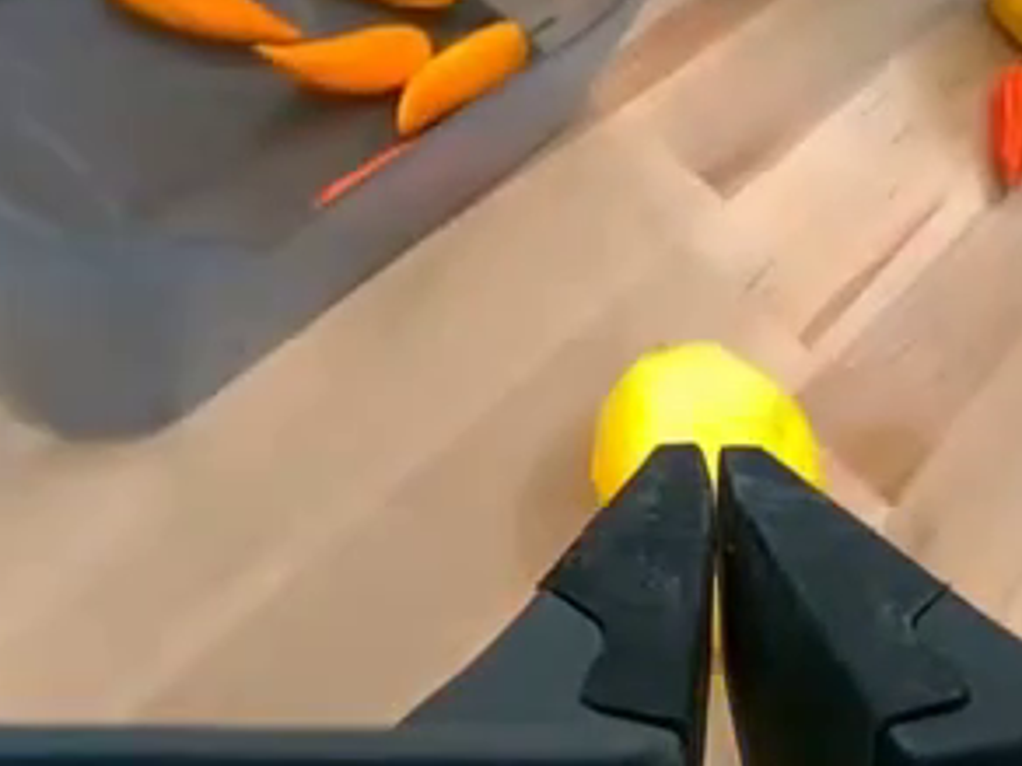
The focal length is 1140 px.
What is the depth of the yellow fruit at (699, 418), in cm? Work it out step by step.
True size ~ 4.4 cm
Edge pixels: (596, 427), (802, 410)
Size in pixels = sqrt((802 - 596)**2 + (427 - 410)**2) = 207 px
Depth = focal length * true size / size in pixels = 1140 * 4.4 / 207 = 24.2 cm
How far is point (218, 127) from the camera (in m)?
0.29
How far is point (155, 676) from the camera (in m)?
0.21
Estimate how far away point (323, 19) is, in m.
0.32
